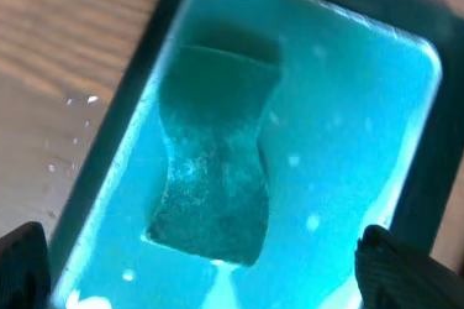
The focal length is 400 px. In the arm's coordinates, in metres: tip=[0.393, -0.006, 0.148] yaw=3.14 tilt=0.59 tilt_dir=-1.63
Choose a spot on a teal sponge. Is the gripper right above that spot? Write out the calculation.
Teal sponge: pixel (215, 171)
Going straight down, the gripper lands at: (193, 194)
Error right in the image ~ 0.012 m
Error up in the image ~ 0.013 m
Image right, in the arm's axes = (cos(yaw), sin(yaw)) = (cos(3.14), sin(3.14)) = (-1.000, 0.002)
Image up, in the arm's axes = (-sin(yaw), cos(yaw)) = (-0.002, -1.000)
Move = error right * image right + error up * image up = 0.012 * (-1.000, 0.002) + 0.013 * (-0.002, -1.000) = (-0.012, -0.013) m
New position = tip + move = (0.393, -0.006) + (-0.012, -0.013) = (0.381, -0.019) m
Distance to move = sqrt((-0.012)**2 + (-0.013)**2) = 0.018 m
Lined up (within 0.02 m)? 0.018 < 0.02, so yes
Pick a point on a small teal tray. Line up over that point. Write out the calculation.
Small teal tray: pixel (397, 77)
Going straight down, the gripper lands at: (193, 194)
Error right in the image ~ 0.131 m
Error up in the image ~ 0.072 m
Image right, in the arm's axes = (cos(yaw), sin(yaw)) = (cos(3.14), sin(3.14)) = (-1.000, 0.002)
Image up, in the arm's axes = (-sin(yaw), cos(yaw)) = (-0.002, -1.000)
Move = error right * image right + error up * image up = 0.131 * (-1.000, 0.002) + 0.072 * (-0.002, -1.000) = (-0.131, -0.072) m
New position = tip + move = (0.393, -0.006) + (-0.131, -0.072) = (0.262, -0.078) m
Distance to move = sqrt((-0.131)**2 + (-0.072)**2) = 0.149 m
Lined up to begin with (within 0.02 m)? 0.149 >= 0.02, so no
